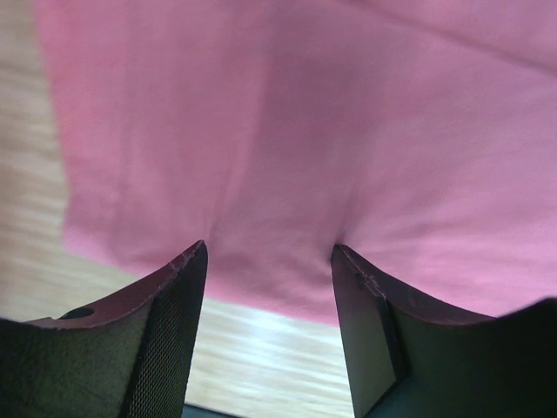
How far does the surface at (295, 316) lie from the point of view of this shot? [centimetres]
17.9 centimetres

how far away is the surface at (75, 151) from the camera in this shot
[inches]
5.7 inches

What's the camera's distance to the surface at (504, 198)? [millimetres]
132 millimetres

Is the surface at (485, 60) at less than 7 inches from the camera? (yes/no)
Yes

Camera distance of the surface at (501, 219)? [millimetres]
136 millimetres

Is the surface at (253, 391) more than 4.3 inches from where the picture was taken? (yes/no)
Yes

